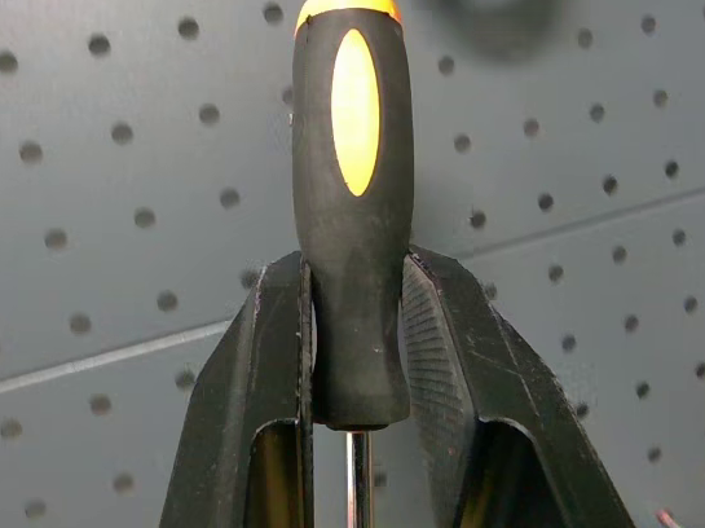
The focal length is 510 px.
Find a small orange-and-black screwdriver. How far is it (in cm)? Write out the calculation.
Position in the image: (349, 153)
Edge pixels: (303, 253), (404, 253)
Size in pixels = 404 - 303 = 101 px
Physical size ≈ 1.9 cm
Distance = focal length · physical size / size in pixels = 510 · 1.9 / 101 = 9.6 cm
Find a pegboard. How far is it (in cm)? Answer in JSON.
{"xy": [88, 231], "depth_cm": 16.7}
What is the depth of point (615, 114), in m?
0.20
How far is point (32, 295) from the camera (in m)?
0.17
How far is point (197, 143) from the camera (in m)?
0.17
